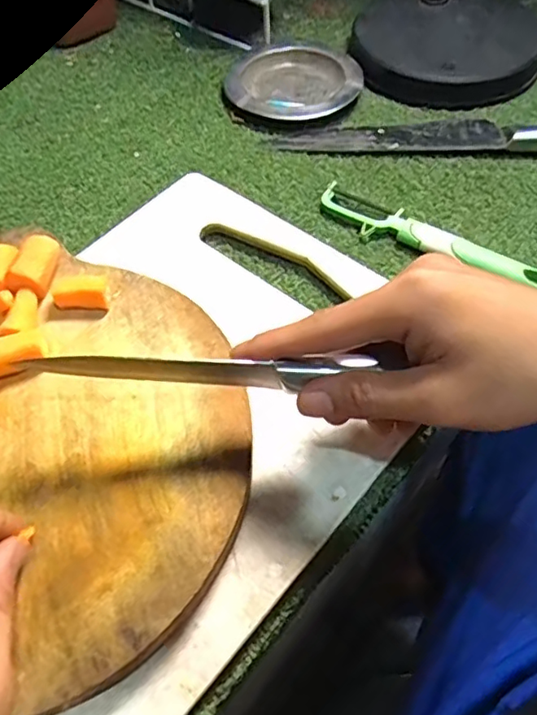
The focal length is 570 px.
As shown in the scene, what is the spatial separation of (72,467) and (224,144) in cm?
29.6

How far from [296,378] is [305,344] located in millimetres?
22

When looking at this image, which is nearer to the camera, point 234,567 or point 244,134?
point 234,567

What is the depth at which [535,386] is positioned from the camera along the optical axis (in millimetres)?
205

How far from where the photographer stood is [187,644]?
24.3cm

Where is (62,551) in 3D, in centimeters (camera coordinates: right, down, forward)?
(-8.9, 8.4, 24.8)

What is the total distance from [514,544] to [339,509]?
321mm

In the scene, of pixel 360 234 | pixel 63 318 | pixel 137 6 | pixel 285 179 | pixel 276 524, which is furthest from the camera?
pixel 137 6

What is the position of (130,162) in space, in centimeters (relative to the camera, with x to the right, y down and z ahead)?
(-10.7, -15.1, 44.3)

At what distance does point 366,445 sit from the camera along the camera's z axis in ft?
0.95

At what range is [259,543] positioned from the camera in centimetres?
26.5

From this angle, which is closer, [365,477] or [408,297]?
[408,297]

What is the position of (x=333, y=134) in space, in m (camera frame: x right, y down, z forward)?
(0.052, -0.179, 0.459)

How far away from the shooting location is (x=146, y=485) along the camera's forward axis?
0.26 m

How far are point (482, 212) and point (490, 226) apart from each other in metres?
0.01

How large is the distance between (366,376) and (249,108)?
322mm

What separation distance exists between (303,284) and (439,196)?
13.4cm

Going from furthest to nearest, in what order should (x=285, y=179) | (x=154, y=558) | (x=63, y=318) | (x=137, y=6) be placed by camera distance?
1. (x=137, y=6)
2. (x=285, y=179)
3. (x=63, y=318)
4. (x=154, y=558)

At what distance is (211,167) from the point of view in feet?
1.44

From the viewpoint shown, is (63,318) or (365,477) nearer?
(365,477)

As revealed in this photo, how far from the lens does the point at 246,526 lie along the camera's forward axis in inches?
10.60

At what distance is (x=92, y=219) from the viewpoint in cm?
40.9

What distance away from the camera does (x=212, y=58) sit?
535 millimetres
